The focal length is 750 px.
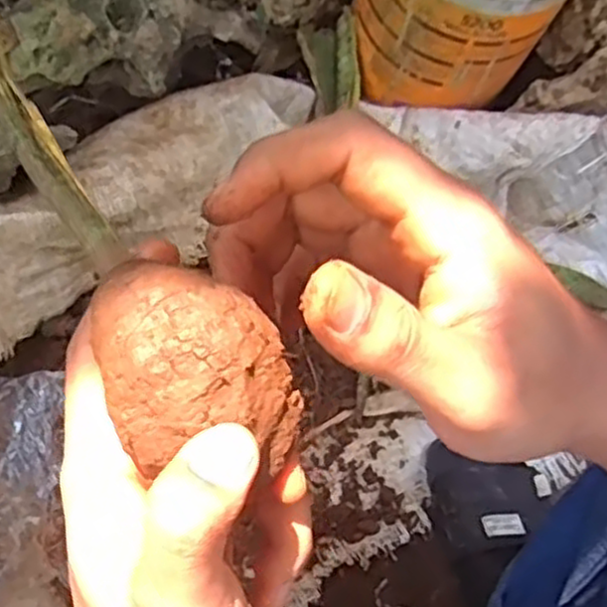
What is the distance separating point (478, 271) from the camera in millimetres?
216

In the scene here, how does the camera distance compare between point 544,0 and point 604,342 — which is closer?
point 604,342

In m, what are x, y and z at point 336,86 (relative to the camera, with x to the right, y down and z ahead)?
(0.029, -0.210, 0.787)

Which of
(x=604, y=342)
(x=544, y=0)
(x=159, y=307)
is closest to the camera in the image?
(x=159, y=307)

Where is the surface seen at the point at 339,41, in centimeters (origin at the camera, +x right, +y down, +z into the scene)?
(3.1, -24.8, 77.4)

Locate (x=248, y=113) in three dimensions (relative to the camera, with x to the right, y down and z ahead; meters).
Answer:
(-0.051, -0.165, 0.694)

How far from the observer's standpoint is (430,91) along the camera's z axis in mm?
745

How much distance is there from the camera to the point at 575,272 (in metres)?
0.816

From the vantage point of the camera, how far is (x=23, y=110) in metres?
0.270

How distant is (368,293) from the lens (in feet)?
0.630

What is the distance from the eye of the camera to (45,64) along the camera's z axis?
60.7 centimetres

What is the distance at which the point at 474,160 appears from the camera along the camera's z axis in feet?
2.459

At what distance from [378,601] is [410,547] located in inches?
2.46

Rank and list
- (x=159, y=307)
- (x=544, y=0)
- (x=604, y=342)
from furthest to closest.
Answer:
(x=544, y=0) → (x=604, y=342) → (x=159, y=307)

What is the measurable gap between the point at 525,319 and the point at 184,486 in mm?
104

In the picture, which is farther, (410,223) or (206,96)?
(206,96)

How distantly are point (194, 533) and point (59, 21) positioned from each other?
532mm

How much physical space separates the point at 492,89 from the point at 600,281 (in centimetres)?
22.8

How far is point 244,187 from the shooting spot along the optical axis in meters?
0.211

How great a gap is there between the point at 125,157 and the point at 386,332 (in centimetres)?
52.4

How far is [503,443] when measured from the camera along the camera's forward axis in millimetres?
214

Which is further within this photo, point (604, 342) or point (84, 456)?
point (604, 342)

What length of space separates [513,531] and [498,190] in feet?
1.088
